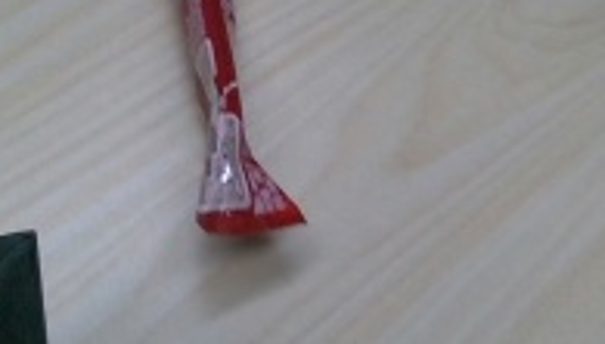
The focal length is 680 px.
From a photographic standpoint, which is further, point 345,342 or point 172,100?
point 172,100

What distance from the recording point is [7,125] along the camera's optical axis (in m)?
0.191

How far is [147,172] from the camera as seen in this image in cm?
18.9

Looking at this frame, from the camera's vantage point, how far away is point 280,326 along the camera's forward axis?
0.549 ft

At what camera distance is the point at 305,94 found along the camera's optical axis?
216 mm

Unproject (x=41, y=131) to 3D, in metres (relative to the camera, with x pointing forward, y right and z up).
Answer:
(0.192, -0.075, 0.012)

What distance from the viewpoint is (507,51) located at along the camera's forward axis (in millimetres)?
243

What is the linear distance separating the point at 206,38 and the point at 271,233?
0.212ft

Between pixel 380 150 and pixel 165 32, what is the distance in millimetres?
80

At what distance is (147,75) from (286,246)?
72 millimetres

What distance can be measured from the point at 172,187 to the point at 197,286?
32mm

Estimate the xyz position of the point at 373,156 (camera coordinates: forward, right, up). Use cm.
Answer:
(20.5, 2.1, 0.4)

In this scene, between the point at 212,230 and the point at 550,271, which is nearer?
the point at 212,230

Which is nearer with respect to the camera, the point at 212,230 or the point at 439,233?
the point at 212,230

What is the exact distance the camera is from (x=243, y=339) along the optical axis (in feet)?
0.537

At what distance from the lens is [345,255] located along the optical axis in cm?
18.3

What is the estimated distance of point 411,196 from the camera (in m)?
0.198
